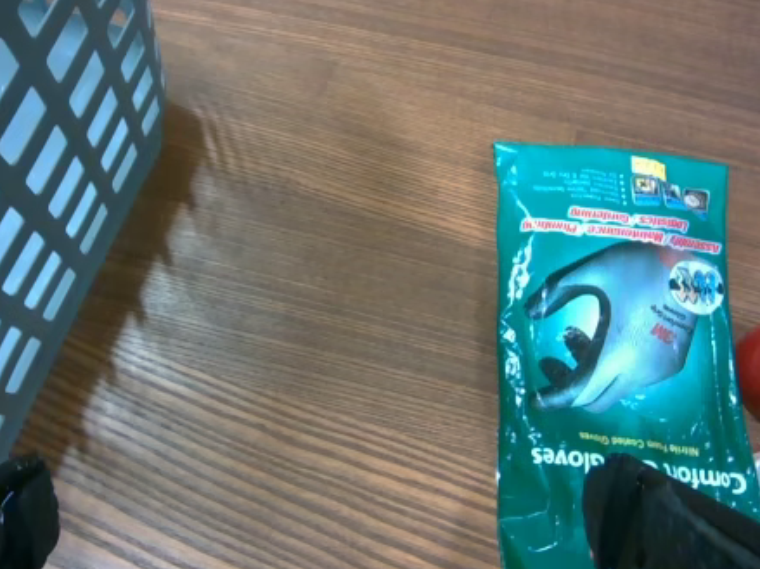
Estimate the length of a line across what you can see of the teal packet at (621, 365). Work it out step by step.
True size: about 12.4 cm
Edge pixels: (501, 369), (733, 363)
Apparent size = sqrt((733 - 501)^2 + (369 - 363)^2) = 232 px
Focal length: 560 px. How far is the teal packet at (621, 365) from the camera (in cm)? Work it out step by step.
Depth = focal length * true size / apparent size = 560 * 12.4 / 232 = 29.9 cm
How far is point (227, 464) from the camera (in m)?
0.29
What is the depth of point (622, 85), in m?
0.38
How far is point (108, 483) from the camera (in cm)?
28.8
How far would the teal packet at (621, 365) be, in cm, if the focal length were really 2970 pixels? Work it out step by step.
Depth = focal length * true size / apparent size = 2970 * 12.4 / 232 = 158.7 cm
